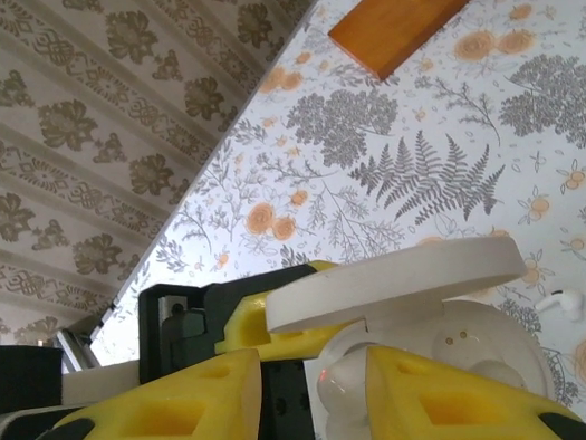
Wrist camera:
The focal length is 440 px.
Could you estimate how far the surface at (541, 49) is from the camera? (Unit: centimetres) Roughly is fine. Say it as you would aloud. Forty-one centimetres.
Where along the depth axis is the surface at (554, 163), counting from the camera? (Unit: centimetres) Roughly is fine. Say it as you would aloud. Thirty-six centimetres.
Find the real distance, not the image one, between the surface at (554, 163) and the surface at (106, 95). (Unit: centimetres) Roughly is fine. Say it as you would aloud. Fifty-three centimetres.
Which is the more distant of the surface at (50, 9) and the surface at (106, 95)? The surface at (106, 95).
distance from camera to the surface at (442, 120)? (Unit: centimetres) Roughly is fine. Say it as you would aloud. Forty-four centimetres.
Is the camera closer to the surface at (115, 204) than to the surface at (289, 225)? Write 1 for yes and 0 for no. 0
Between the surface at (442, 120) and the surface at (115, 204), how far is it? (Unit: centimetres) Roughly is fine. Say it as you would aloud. Forty-seven centimetres.
